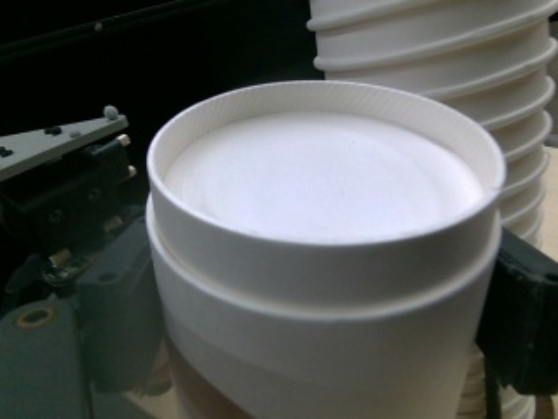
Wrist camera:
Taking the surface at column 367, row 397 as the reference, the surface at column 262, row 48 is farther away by 121.3 cm.
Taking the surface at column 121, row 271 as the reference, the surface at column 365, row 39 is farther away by 6.0 cm.
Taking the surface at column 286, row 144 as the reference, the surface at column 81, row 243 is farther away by 9.1 cm.
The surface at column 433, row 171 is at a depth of 8.0 cm.
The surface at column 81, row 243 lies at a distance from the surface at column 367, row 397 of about 16.1 cm.
